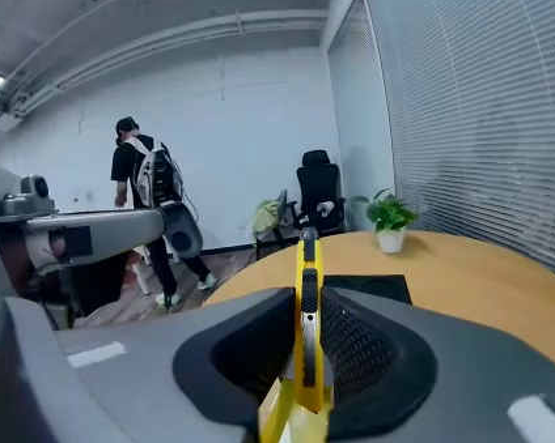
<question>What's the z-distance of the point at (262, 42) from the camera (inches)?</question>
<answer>roughly 77.0 inches</answer>
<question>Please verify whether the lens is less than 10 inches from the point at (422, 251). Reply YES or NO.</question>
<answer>NO</answer>
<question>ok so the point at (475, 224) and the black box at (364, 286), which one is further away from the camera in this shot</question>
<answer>the point at (475, 224)</answer>
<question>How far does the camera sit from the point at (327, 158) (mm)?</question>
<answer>roughly 2192 millimetres</answer>
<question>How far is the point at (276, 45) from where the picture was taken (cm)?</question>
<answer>roughly 195.6 centimetres</answer>
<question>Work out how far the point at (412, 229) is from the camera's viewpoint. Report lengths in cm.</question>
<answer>roughly 102.8 centimetres</answer>
